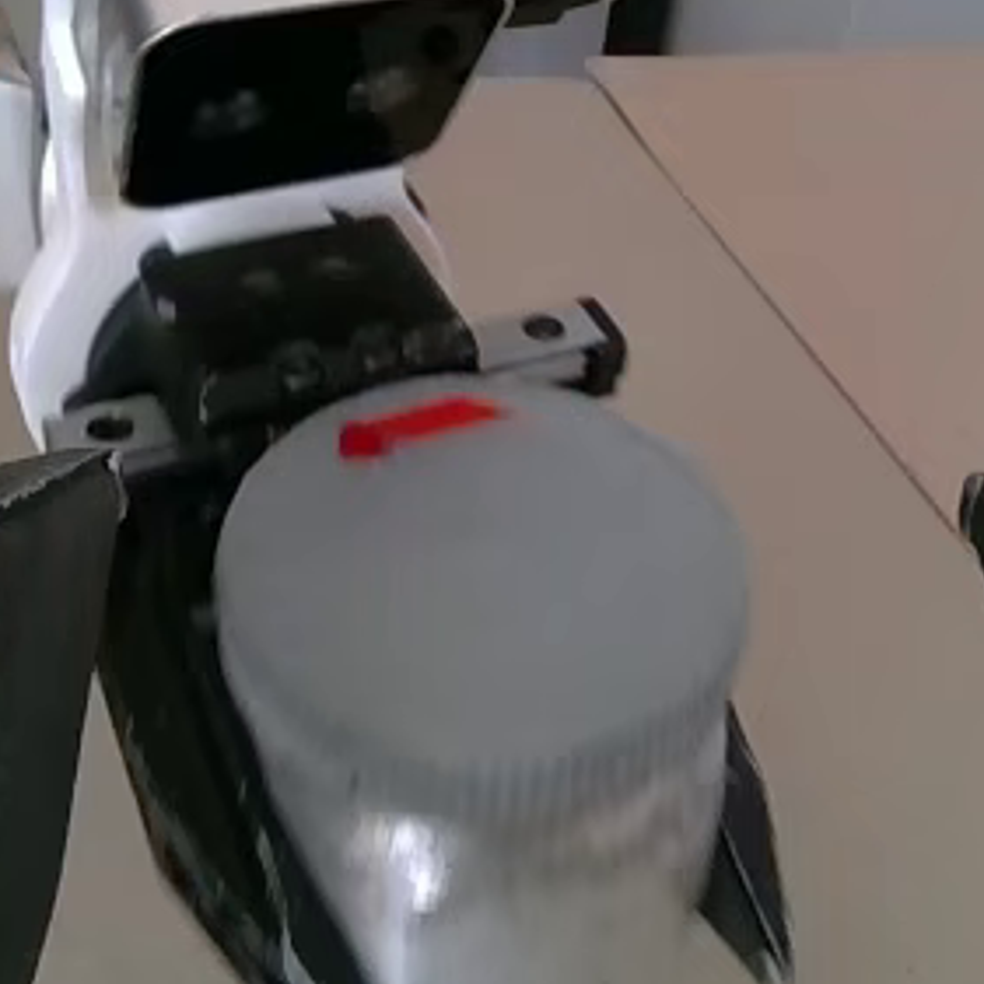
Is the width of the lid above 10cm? Nope
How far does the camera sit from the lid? 12.1cm
